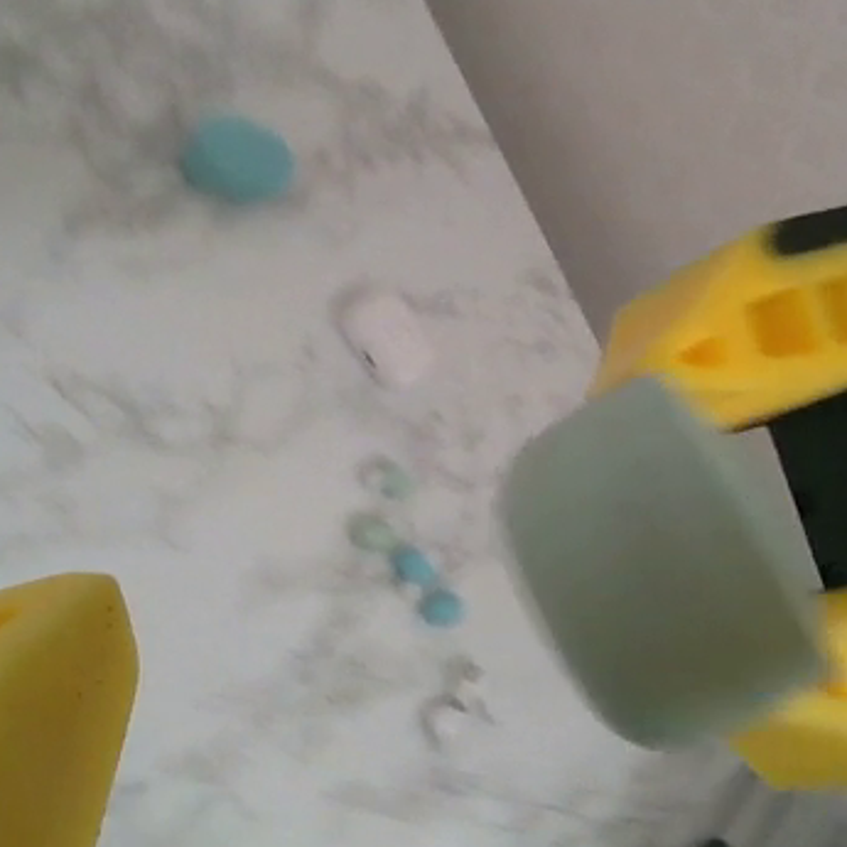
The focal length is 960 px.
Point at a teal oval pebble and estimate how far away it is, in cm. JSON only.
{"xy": [236, 160], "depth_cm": 50.3}
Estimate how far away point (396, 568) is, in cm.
49.7
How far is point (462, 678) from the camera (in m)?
0.50
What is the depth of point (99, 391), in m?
0.42
